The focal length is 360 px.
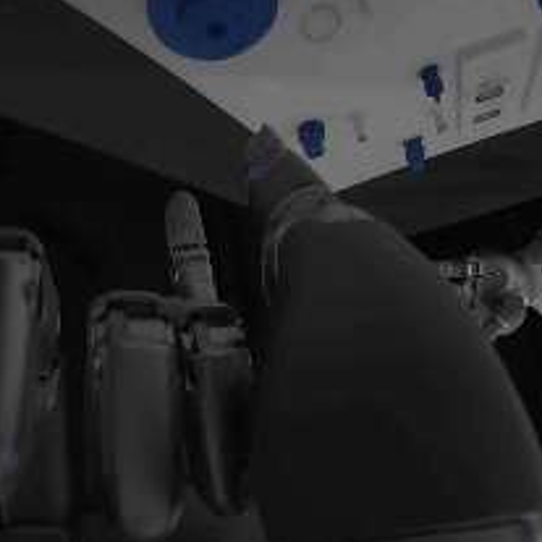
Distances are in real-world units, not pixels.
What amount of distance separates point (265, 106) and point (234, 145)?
0.203ft

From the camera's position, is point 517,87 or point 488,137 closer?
point 517,87

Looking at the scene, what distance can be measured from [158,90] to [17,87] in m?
0.09

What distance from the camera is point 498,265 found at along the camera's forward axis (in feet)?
1.48

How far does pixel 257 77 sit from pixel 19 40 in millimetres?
141

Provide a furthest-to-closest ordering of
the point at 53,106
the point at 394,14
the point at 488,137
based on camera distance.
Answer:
the point at 488,137 → the point at 53,106 → the point at 394,14

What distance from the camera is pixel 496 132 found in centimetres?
32.7

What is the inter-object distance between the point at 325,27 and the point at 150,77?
107 millimetres

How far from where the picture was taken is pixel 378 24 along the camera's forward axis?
162 mm

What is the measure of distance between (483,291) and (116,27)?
514mm

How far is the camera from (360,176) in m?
0.40

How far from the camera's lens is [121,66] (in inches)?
7.14

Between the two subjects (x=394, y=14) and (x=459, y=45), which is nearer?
(x=394, y=14)

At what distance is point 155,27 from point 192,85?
64mm

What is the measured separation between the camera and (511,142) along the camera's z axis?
36.5 centimetres

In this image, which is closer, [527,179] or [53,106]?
[53,106]

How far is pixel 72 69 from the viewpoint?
0.559 feet

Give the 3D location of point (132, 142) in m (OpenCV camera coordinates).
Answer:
(-0.109, -0.081, 0.258)

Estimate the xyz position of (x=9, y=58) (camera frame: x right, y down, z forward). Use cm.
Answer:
(-14.4, -9.3, 14.7)

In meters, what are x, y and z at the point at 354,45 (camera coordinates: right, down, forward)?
(0.052, -0.110, 0.195)

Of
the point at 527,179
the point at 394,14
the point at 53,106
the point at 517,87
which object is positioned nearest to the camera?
the point at 394,14

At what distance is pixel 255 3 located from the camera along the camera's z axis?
0.14 metres

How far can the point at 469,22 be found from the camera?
180mm
